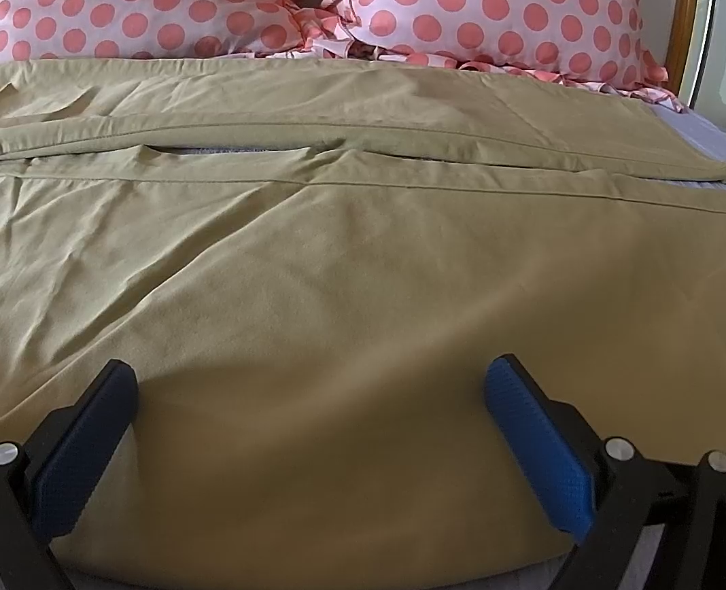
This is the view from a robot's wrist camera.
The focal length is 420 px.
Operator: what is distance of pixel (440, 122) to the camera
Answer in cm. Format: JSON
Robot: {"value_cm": 23.3}
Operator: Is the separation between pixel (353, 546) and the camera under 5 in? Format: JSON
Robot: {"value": true}
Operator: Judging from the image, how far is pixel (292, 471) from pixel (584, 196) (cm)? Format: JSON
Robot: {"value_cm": 20.3}
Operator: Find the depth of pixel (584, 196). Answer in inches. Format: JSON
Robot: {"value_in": 8.1}
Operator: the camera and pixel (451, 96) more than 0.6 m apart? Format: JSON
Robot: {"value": false}
